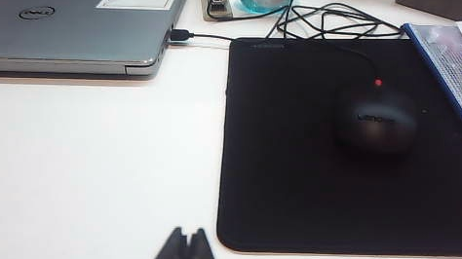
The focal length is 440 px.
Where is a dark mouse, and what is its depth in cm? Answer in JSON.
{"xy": [374, 115], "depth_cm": 33.5}
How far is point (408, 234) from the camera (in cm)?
27.6
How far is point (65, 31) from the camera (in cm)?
48.5
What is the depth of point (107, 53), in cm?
44.3
